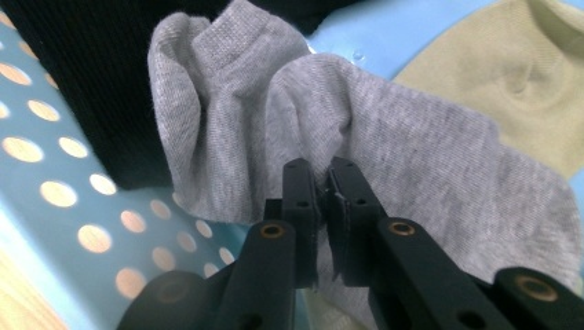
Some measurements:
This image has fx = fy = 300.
Measured point to point, the point at x=449, y=44 and the beige sock at x=524, y=76 are 3.3 centimetres apart.
The grey sock at x=413, y=145 has a depth from the camera of 10.8 centimetres.
The beige sock at x=524, y=76 has a depth from the camera of 12.3 centimetres.
When the point at x=449, y=44 and the point at x=245, y=282 are compared by distance to the camera, the closer is the point at x=245, y=282.
By my estimate, the point at x=307, y=176 is 9.1 centimetres from the camera.
The point at x=544, y=223 sits 9.5 centimetres from the camera.
